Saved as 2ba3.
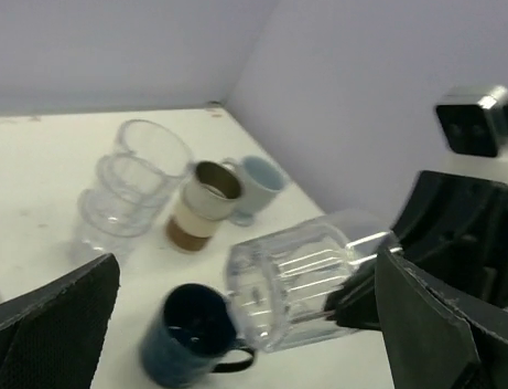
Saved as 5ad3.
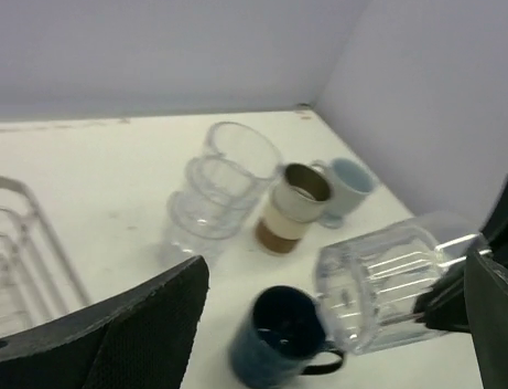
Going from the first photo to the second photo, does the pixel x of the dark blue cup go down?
no
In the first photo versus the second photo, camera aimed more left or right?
right
